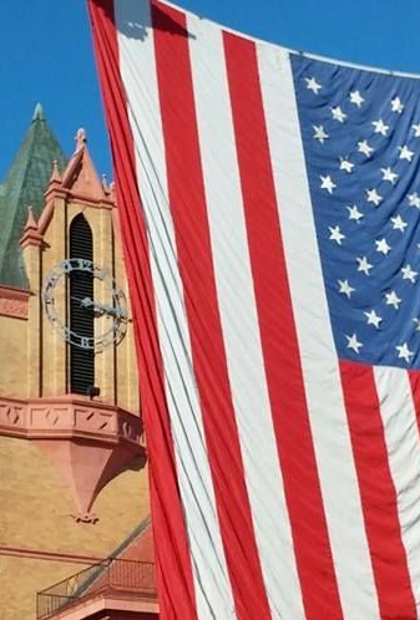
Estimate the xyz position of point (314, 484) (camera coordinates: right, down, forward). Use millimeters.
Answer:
(1099, 1839, 16959)

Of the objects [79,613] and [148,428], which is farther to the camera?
[79,613]

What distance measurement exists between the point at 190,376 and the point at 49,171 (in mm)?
34229

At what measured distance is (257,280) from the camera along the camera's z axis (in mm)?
17541

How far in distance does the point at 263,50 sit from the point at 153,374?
5.04 meters

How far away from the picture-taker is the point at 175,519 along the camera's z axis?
15.4 m

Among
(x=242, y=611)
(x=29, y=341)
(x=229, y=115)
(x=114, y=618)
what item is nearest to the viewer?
(x=242, y=611)

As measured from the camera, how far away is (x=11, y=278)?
46200 mm

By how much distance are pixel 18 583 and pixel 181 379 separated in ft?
87.0

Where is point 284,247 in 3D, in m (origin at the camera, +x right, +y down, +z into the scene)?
(0.83, -0.70, 18.08)

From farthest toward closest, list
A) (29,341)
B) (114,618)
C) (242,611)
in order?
1. (29,341)
2. (114,618)
3. (242,611)

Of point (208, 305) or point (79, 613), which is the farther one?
point (79, 613)

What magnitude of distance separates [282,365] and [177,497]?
94.0 inches

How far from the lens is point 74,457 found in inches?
1715

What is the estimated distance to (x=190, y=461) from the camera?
1579cm

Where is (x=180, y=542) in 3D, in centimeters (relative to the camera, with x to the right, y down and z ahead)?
(-29, 221, 1539)

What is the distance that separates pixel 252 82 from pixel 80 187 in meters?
29.3

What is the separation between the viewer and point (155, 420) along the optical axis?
1568cm

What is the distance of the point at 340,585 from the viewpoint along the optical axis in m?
16.6

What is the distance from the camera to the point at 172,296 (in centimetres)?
1651

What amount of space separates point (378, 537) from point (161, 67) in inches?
221

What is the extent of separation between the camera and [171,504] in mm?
15468
